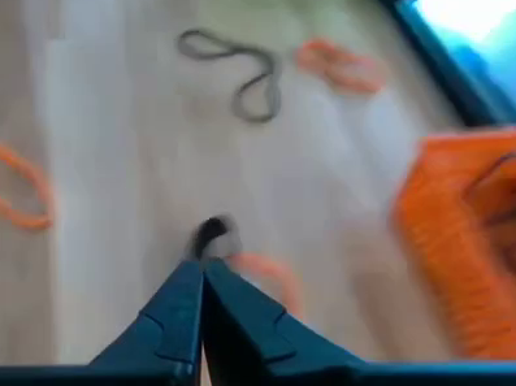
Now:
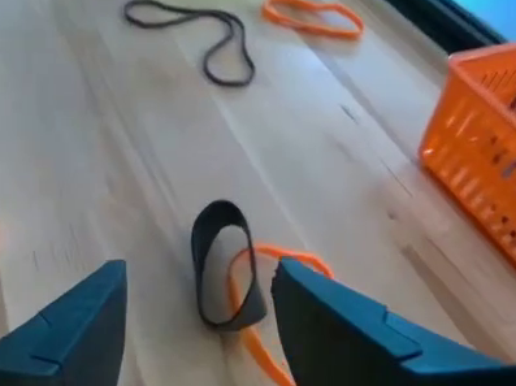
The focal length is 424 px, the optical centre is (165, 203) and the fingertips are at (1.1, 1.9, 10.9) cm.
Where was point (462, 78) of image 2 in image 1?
[426, 156]
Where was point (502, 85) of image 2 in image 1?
[470, 162]
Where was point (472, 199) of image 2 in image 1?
[422, 248]
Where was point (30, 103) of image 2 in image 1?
[95, 109]
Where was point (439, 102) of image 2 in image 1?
[410, 168]
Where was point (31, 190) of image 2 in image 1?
[87, 180]
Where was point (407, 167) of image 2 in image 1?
[383, 211]
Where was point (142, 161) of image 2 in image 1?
[171, 172]
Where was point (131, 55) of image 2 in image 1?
[178, 81]
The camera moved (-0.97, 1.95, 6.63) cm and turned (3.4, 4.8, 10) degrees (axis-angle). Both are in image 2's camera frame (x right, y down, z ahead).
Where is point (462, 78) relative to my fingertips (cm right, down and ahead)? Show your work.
Match in image 1: (426, 156)
Lens distortion: small
Without the rotation = (426, 156) rotated by (-3.4, -4.8, -10) degrees = (369, 144)
Disparity in x = 369 - 462 = -93 px
Pixels from centre = 369 - 165 = 204 px
Depth = (focal length × move right - pixels from centre × move ahead) / disparity = (424 × (-0.97) - 204 × 6.63) / (-93) = (-411.28 - 1352.52) / (-93) = -1763.8 / (-93) = 19.0 cm
Right of the camera ≈ 13.5 cm
Down from the camera ≈ -5.7 cm
From the fingertips = (right, down, depth) - fingertips = (13.5, -5.7, 19.0) - (1.1, 1.9, 10.9) = (12.4, -7.6, 8.1) cm
Between the fingers? no
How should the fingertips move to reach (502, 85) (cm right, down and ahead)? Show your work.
Match in image 1: (470, 162)
Lens distortion: small
Without the rotation = (470, 162) rotated by (-3.4, -4.8, -10) degrees = (409, 142)
Disparity in x = 409 - 502 = -93 px
Pixels from centre = 409 - 165 = 244 px
Depth = (focal length × move right - pixels from centre × move ahead) / disparity = (424 × (-0.97) - 244 × 6.63) / (-93) = (-411.28 - 1617.72) / (-93) = -2029 / (-93) = 21.8 cm
Right of the camera ≈ 17.6 cm
Down from the camera ≈ -6.2 cm
From the fingertips = (right, down, depth) - fingertips = (17.6, -6.2, 21.8) - (1.1, 1.9, 10.9) = (16.5, -8.1, 10.9) cm
Between the fingers? no
